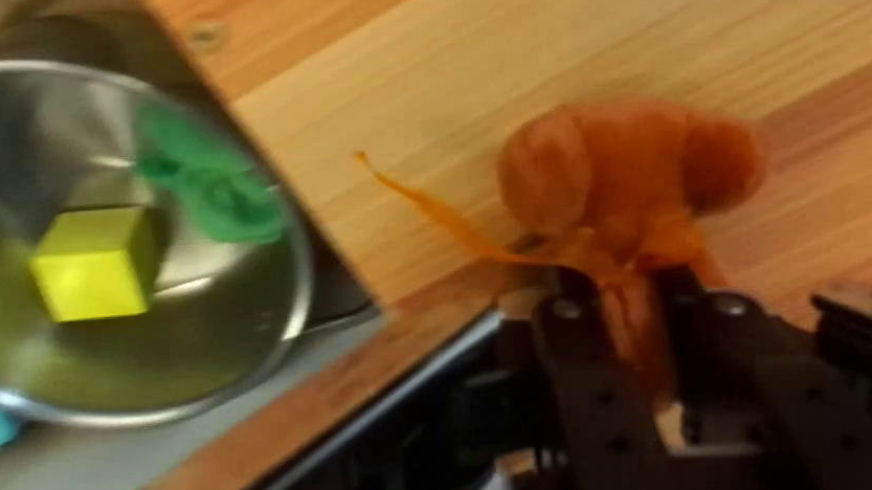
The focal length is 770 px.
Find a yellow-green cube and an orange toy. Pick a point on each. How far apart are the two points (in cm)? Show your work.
Yellow-green cube: at (94, 257), depth ≈ 25.7 cm
Orange toy: at (616, 168), depth ≈ 15.7 cm
Difference in the image plane ≈ 16.0 cm
Depth difference = 25.7 − 15.7 = 10.0 cm
Straight-line distance = √(difference in the image plane² + depth difference²) = √(16.0² + 10.0²) = 18.9 cm
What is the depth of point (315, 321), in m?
0.249
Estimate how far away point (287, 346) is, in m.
0.242
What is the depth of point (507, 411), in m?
0.121
